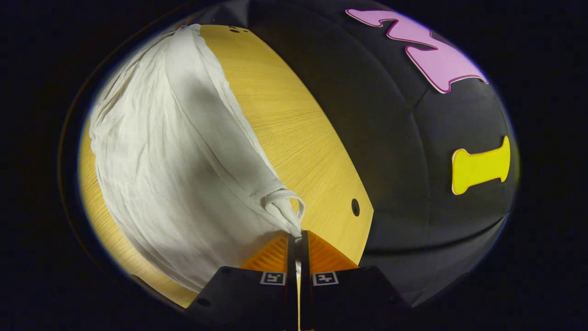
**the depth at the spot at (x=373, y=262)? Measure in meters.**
It's about 0.356 meters away.

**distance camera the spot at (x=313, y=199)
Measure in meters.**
Around 0.243 meters.

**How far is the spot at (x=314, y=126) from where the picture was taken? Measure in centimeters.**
Close to 33.3 centimeters.

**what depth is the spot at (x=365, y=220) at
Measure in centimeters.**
Around 39.7 centimeters.

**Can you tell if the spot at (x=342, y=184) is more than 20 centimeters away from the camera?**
Yes.

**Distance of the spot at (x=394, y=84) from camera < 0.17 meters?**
No.

